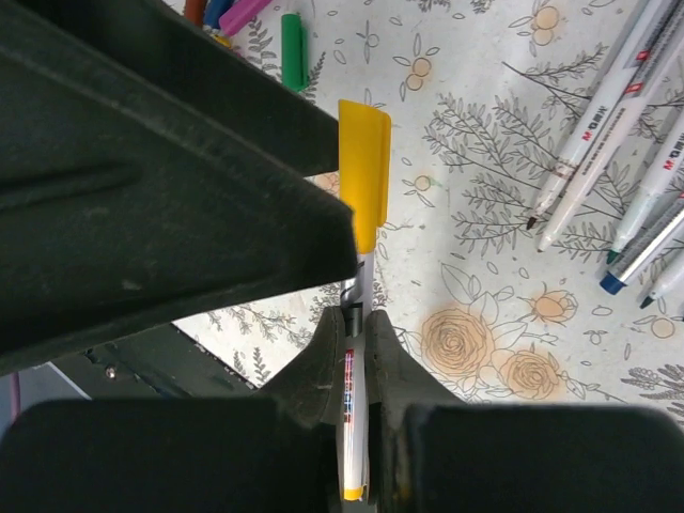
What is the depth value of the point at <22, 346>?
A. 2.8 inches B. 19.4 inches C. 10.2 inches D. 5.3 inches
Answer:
A
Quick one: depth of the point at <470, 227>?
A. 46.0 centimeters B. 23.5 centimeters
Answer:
B
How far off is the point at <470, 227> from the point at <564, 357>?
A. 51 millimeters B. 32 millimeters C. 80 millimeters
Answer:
C
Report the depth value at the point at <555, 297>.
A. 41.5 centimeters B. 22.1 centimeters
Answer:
B
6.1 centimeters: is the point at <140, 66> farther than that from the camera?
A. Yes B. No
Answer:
A
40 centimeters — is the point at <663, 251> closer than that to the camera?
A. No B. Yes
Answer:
B
